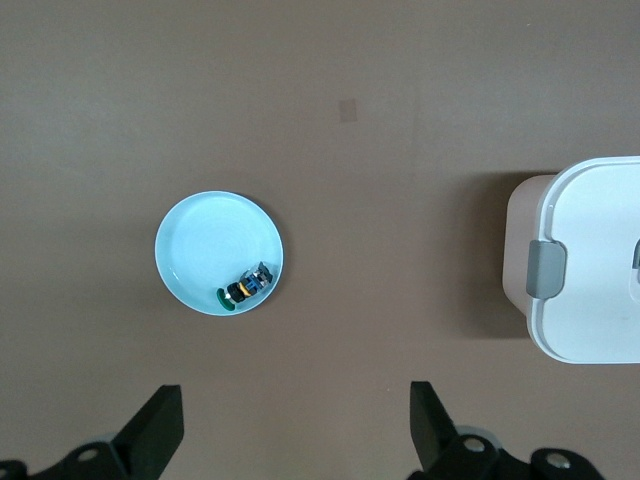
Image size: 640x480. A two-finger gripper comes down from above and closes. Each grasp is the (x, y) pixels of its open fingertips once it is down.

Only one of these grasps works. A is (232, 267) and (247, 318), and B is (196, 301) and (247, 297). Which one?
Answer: A

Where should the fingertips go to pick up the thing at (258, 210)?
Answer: [[236, 270], [267, 304]]

